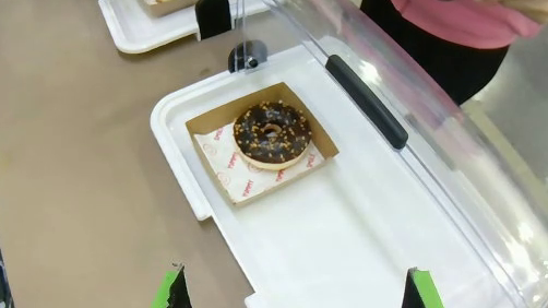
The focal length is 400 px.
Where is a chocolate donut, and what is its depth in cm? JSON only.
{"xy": [272, 131], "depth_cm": 47.8}
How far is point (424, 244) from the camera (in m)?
0.443
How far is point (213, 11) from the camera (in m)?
0.560
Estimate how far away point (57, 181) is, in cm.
45.6
